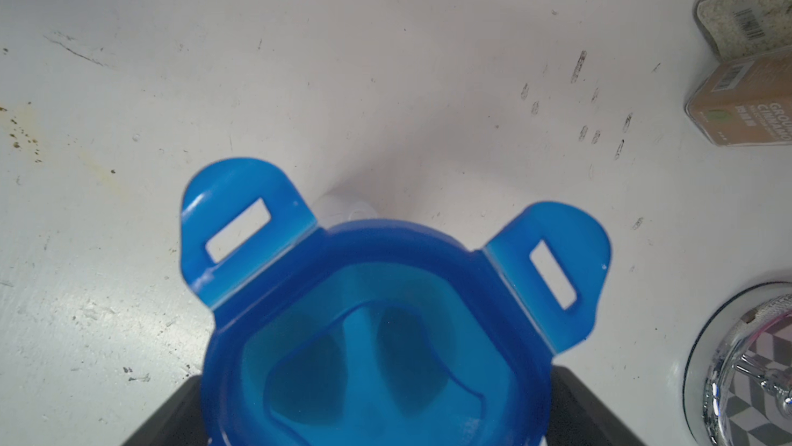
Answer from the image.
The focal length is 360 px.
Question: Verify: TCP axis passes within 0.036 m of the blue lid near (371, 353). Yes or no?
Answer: Yes

